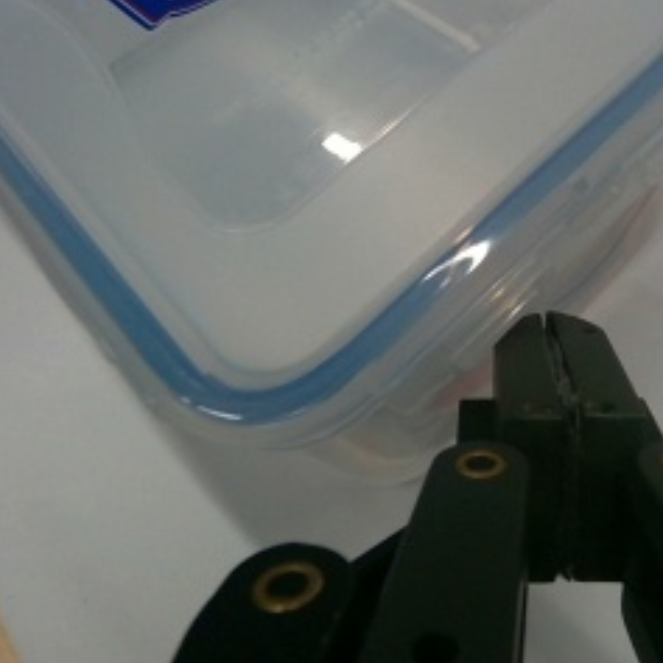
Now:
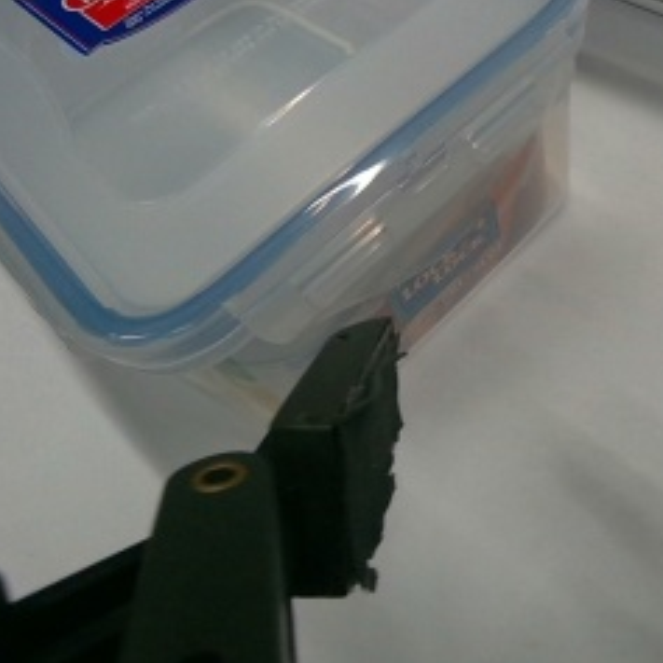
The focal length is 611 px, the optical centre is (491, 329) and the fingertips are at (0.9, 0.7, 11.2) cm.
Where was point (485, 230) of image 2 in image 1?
[612, 251]
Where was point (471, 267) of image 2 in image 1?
[589, 288]
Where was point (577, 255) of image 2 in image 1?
out of view
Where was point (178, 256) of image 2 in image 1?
[285, 305]
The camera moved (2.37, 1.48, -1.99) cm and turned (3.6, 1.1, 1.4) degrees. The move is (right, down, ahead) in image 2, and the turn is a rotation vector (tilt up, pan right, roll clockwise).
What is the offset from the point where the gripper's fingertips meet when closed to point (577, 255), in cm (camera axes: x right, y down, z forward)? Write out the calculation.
In image 1: out of view, so can't triangulate
Depth ≈ 17.5 cm
Right of the camera = (x - centre x) * depth / focal length = (577 - 491) * 17.5 / 611 = 2.5 cm
Down from the camera = (y - centre y) * depth / focal length = (255 - 329) * 17.5 / 611 = -2.1 cm
Offset = (right, down, depth) - fingertips = (2.5, -2.1, 17.5) - (0.9, 0.7, 11.2) = (1.6, -2.8, 6.3) cm
Is that point where the fingertips would close? no
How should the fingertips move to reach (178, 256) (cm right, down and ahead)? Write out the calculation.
In image 1: (285, 305)
Lens distortion: small
With the camera's turn undone = (285, 305) rotated by (-3.6, -1.1, -1.4) degrees = (272, 349)
Disparity in x = 272 - 178 = 94 px
Pixels from centre = 272 - 491 = -219 px
Depth = (focal length * move right - pixels from centre * move ahead) / disparity = (611 * 2.37 - (-219) * (-1.99)) / 94 = (1448.07 - 435.81) / 94 = 1012.26 / 94 = 10.8 cm
Right of the camera = (x - centre x) * depth / focal length = (178 - 491) * 10.8 / 611 = -5.5 cm
Down from the camera = (y - centre y) * depth / focal length = (256 - 329) * 10.8 / 611 = -1.3 cm
Offset = (right, down, depth) - fingertips = (-5.5, -1.3, 10.8) - (0.9, 0.7, 11.2) = (-6.4, -2.0, -0.4) cm
Is that point where the fingertips would close? no
